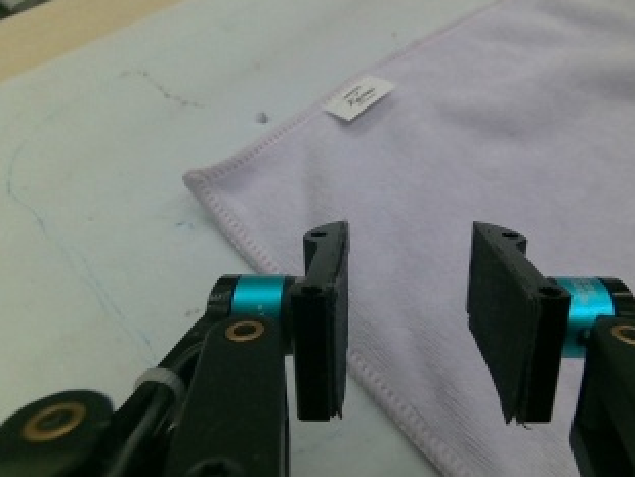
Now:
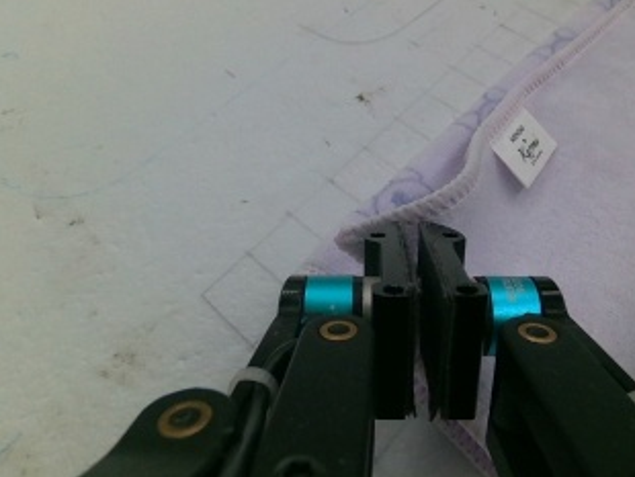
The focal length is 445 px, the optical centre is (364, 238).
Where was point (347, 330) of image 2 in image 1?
on the gripper
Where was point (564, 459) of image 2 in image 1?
on the gripper
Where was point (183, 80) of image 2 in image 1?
[391, 278]
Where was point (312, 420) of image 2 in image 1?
on the gripper
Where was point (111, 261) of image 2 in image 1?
out of view
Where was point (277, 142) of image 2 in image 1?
hidden
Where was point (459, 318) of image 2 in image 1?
on the gripper
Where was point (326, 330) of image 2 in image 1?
on the gripper
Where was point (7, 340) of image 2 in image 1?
out of view
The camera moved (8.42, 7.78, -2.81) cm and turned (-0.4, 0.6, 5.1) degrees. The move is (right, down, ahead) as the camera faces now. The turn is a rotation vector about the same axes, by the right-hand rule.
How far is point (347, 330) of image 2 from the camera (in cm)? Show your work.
In image 1: it moves with the camera, so can't triangulate
Depth ≈ 7.4 cm
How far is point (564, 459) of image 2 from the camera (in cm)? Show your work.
In image 1: it moves with the camera, so can't triangulate
Depth ≈ 5.2 cm
